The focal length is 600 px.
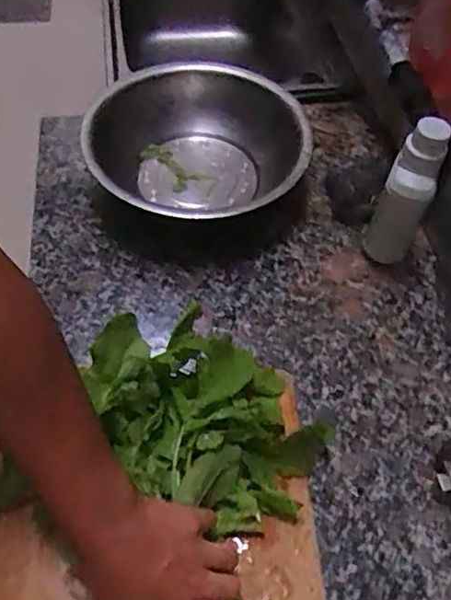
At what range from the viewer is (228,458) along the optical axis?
0.517 m

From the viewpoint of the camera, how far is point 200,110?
81.2cm

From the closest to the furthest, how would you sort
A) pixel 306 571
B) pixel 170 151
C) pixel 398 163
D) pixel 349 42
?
pixel 306 571 < pixel 398 163 < pixel 170 151 < pixel 349 42

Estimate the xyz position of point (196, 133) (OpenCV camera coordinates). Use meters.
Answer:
(-0.039, -0.225, 0.814)

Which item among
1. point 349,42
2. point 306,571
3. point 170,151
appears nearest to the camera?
point 306,571

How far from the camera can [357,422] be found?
611 mm

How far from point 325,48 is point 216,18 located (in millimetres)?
310

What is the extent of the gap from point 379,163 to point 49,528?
583 millimetres

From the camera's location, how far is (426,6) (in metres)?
0.792

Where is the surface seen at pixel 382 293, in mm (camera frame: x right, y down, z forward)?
(183, -8, 703)

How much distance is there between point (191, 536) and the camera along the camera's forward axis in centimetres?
45.9

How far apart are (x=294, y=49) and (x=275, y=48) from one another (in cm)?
6.0

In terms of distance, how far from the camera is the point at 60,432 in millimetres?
398

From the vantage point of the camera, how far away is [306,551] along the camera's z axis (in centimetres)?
52.1

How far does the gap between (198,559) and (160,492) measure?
0.061 meters

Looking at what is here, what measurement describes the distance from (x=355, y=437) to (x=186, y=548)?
22.3 centimetres

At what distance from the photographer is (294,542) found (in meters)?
0.523

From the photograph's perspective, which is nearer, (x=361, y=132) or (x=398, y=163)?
(x=398, y=163)

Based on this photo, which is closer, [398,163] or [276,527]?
[276,527]

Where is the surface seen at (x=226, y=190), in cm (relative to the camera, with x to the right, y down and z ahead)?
(0.2, -14.4, 78.8)

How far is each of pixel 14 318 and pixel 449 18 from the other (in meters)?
0.668

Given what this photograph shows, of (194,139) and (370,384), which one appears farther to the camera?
(194,139)

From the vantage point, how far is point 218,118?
0.819 metres
